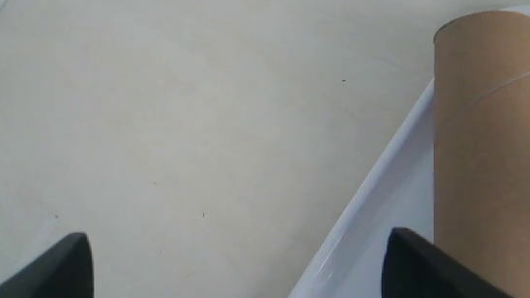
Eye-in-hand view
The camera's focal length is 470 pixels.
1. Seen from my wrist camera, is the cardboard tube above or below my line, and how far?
Up: 0.7 cm
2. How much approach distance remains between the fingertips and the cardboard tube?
11.3 cm
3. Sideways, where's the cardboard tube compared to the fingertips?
Right: 11.9 cm
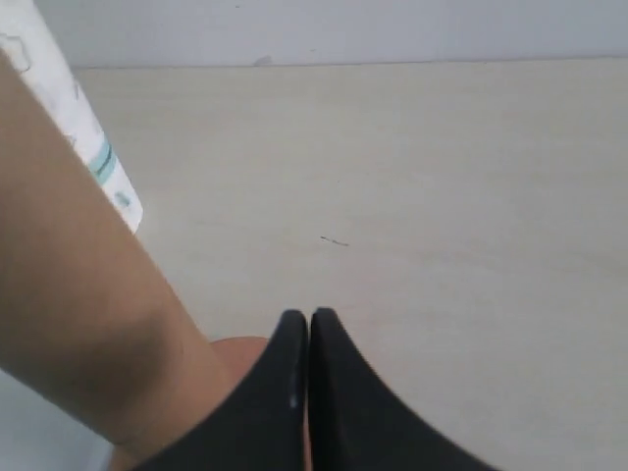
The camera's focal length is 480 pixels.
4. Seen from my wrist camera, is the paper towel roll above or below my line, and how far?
Up: 6.8 cm
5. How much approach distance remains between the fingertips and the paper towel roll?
15.8 cm
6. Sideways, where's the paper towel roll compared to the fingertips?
Left: 14.0 cm
